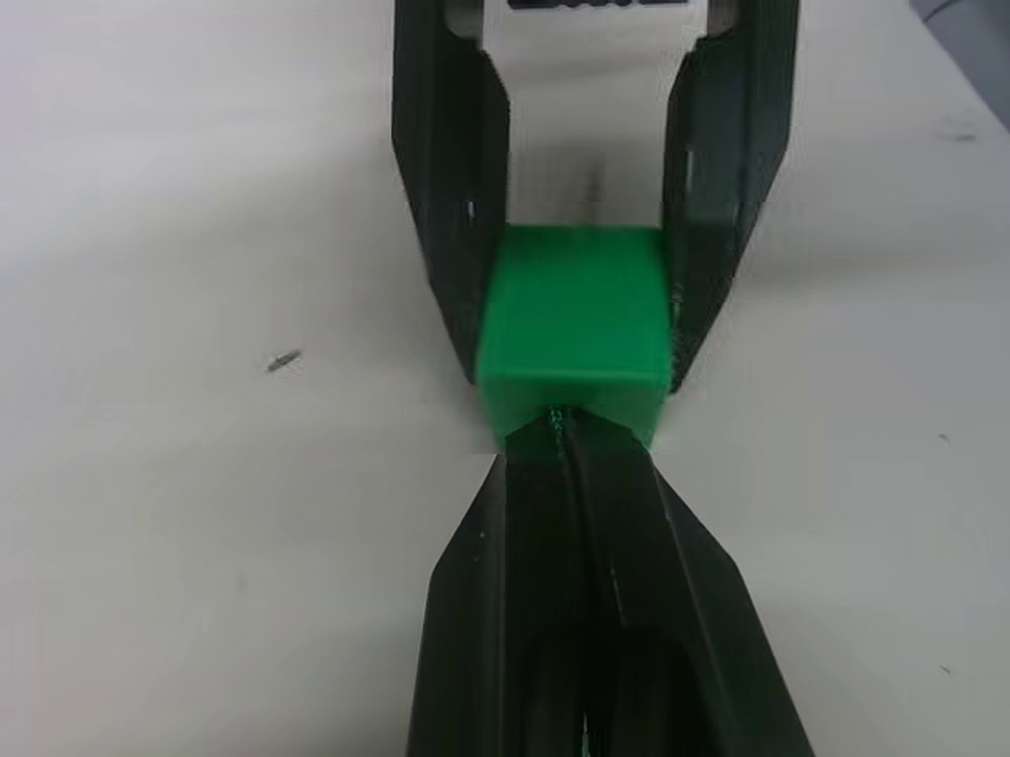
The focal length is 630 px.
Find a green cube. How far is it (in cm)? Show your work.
Position in the image: (572, 324)
Endpoints: (480, 335), (671, 335)
Apparent size = 671 - 480 = 191 px
Real size: about 2.8 cm
Distance from the camera = focal length * real size / apparent size = 630 * 2.8 / 191 = 9.2 cm
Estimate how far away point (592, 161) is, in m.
0.117
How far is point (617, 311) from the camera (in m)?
0.092
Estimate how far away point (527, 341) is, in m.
0.091
